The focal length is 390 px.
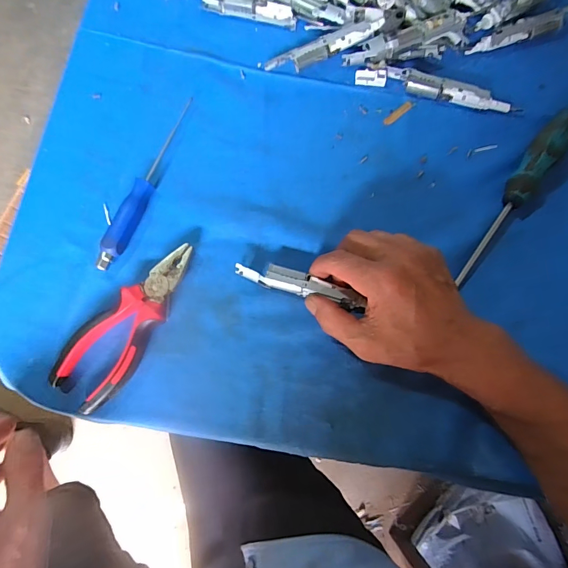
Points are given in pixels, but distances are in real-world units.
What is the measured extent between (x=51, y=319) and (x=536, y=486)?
42.9 cm

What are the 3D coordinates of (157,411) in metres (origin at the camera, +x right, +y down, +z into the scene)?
(-0.107, 0.108, 0.329)

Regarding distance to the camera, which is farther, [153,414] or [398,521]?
[398,521]

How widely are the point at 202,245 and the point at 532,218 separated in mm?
309

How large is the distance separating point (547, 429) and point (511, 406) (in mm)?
26

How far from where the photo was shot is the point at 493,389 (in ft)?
0.917

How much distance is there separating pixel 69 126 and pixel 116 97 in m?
0.056

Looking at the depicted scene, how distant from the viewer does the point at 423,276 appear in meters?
0.289

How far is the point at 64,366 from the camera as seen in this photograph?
0.324 meters

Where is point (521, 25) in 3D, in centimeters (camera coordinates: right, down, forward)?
(24.5, -26.6, 39.9)

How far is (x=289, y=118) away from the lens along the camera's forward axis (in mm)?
396

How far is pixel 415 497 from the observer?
0.868 m

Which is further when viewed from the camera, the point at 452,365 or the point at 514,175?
the point at 514,175

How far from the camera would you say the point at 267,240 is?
0.363m

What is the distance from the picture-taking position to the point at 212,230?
36.6 cm

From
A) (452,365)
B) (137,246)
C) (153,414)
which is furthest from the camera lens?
(137,246)

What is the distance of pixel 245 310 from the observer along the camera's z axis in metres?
0.345

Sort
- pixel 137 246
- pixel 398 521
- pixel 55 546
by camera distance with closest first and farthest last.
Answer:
1. pixel 137 246
2. pixel 55 546
3. pixel 398 521

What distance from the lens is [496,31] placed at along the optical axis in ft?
1.296

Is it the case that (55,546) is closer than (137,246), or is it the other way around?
(137,246)

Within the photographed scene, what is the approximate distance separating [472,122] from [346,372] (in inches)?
11.07

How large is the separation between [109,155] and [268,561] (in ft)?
1.484

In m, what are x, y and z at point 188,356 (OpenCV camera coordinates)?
(-0.083, 0.063, 0.339)
